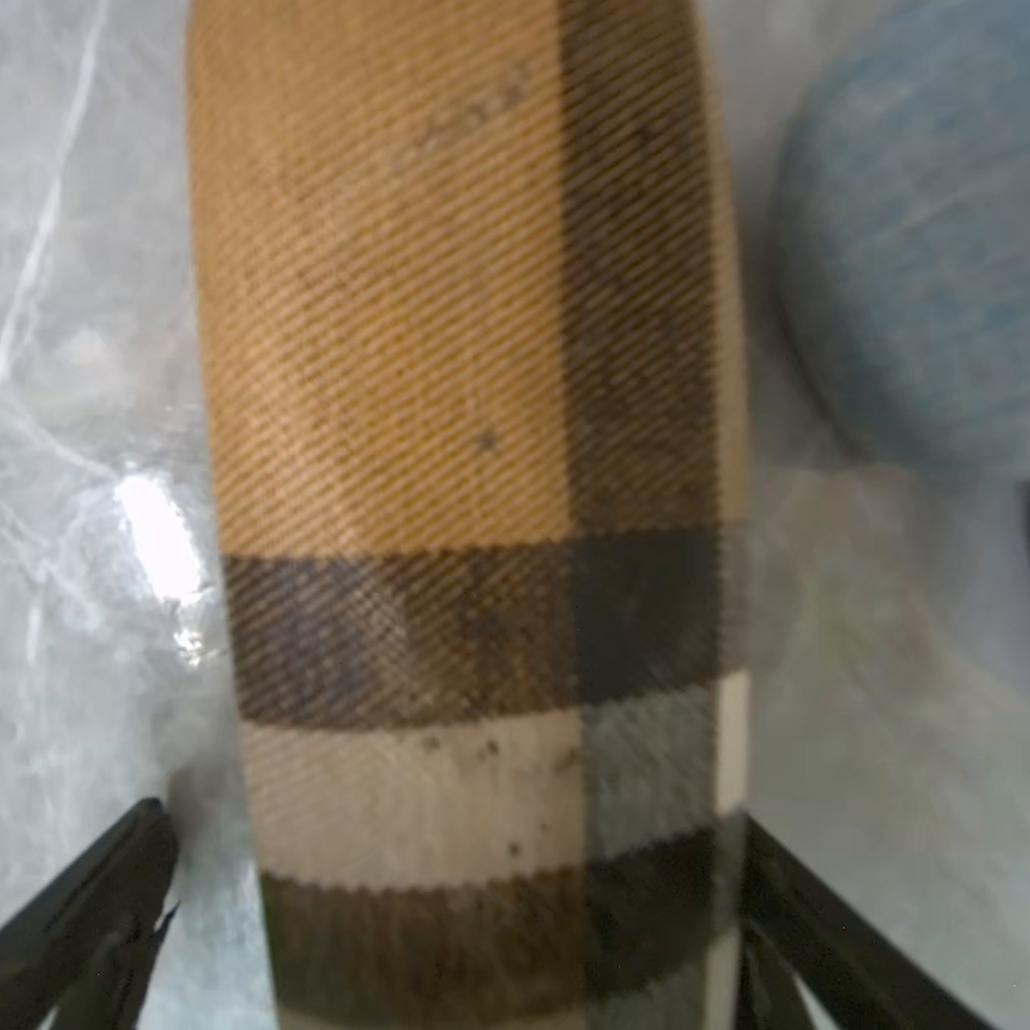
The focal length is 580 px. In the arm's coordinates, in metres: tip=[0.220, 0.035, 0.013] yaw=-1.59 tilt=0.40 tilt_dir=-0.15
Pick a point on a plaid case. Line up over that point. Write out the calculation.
Plaid case: pixel (466, 251)
Going straight down, the gripper lands at: (432, 835)
Gap right in the picture ≈ 0.003 m
Gap up in the picture ≈ 0.077 m
Picture right, in the arm's axes = (cos(yaw), sin(yaw)) = (cos(-1.59), sin(-1.59)) = (-0.019, -1.000)
Picture up, in the arm's axes = (-sin(yaw), cos(yaw)) = (1.000, -0.019)
Move = gap right × picture right + gap up × picture up = 0.003 × (-0.019, -1.000) + 0.077 × (1.000, -0.019) = (0.077, -0.004) m
New position = tip + move = (0.220, 0.035) + (0.077, -0.004) = (0.297, 0.031) m
Length of the move = √(0.077² + (-0.004)²) = 0.077 m
Already lined up (within 0.02 m)? 0.077 ≥ 0.02, so no
